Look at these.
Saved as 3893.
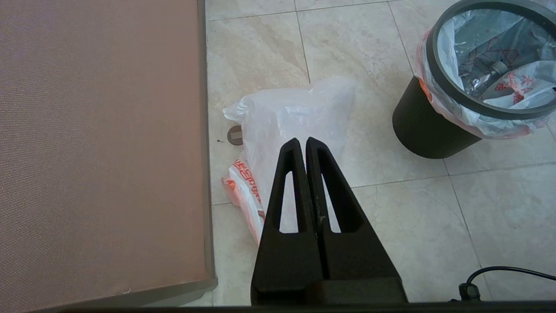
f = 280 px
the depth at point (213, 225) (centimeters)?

About 67.3 cm.

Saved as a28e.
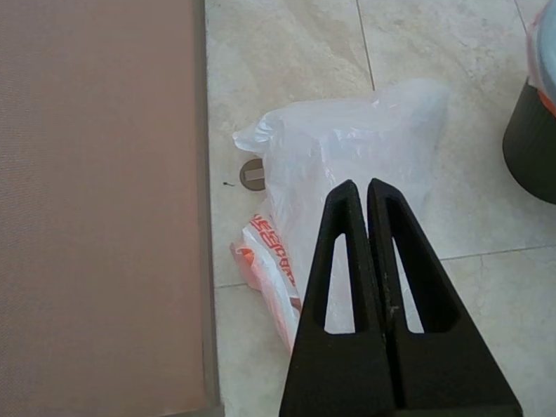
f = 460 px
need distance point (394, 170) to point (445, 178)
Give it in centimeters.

Close to 16.0 cm.

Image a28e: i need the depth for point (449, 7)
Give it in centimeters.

About 89.0 cm.

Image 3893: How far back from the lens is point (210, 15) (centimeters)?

It's roughly 94.9 cm from the lens.

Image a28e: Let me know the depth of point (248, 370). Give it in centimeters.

I'd say 64.9 cm.

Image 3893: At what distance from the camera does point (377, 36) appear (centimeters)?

That's 90.7 cm.

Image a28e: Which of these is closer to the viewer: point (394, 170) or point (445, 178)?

Point (394, 170), by the look of it.

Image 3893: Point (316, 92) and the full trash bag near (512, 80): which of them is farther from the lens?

Point (316, 92) is further away.

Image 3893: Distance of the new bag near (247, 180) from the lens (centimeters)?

About 59.1 cm from the camera.

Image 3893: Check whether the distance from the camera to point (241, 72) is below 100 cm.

yep

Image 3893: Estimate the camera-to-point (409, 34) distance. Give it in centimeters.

It's roughly 90.4 cm from the lens.

